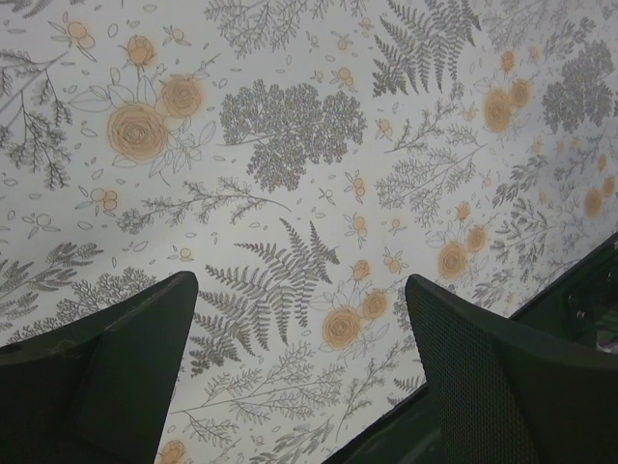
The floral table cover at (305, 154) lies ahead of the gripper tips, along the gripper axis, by 177mm.
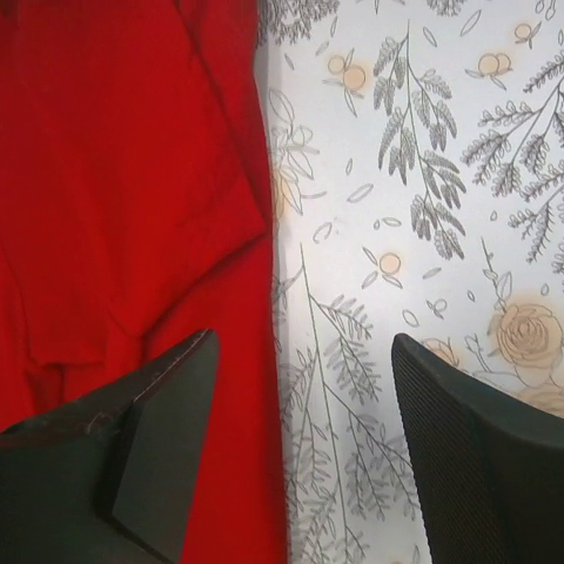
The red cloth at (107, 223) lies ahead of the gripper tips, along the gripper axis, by 79mm.
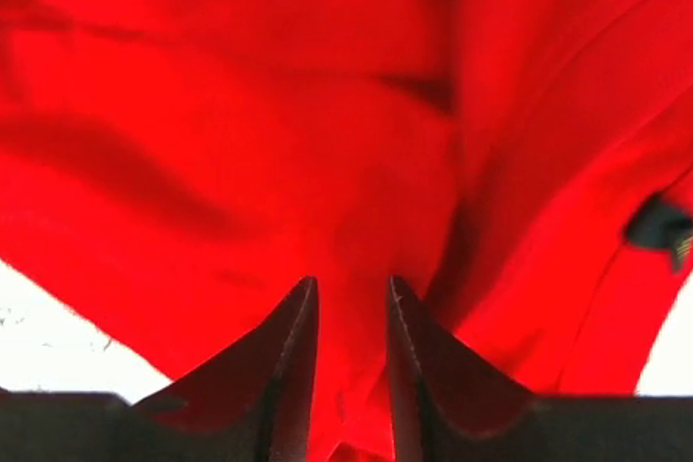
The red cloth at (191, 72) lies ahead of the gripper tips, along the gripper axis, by 38mm.
